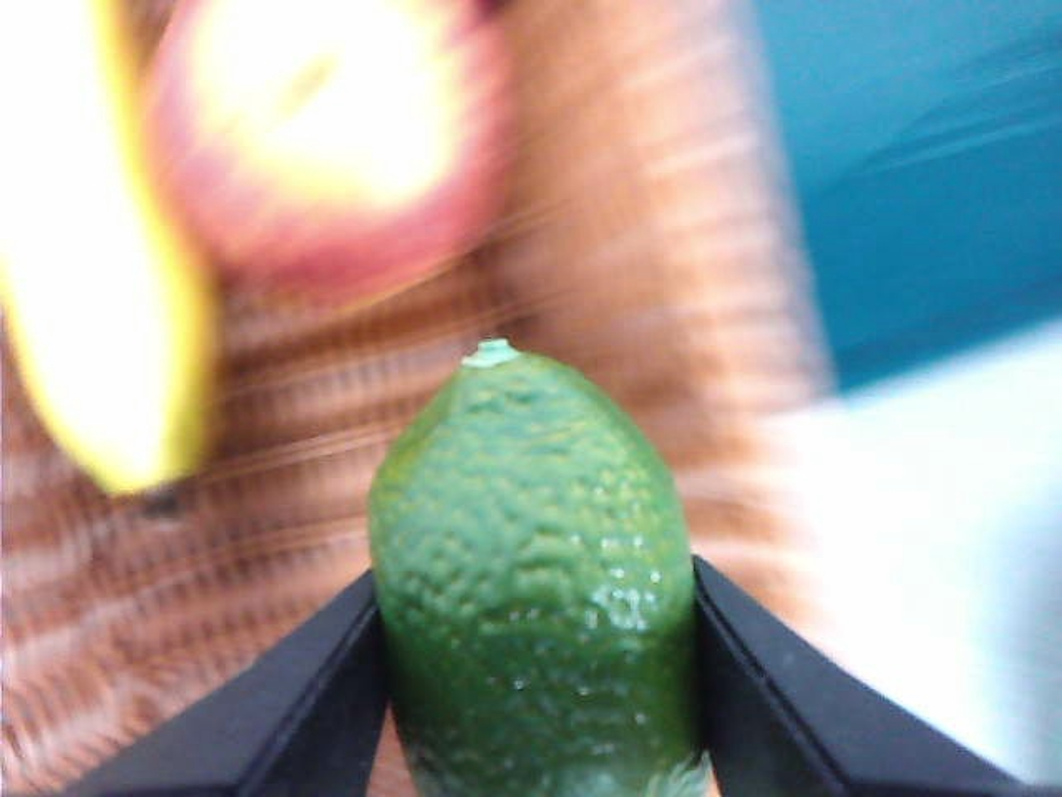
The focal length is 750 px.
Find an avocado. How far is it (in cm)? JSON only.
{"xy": [531, 581], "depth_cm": 8.7}
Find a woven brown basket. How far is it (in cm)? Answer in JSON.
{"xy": [664, 317], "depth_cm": 15.1}
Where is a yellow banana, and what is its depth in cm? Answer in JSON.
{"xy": [108, 317], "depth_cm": 15.5}
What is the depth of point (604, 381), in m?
0.166
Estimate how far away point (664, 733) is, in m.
0.092
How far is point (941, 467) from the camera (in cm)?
23.0
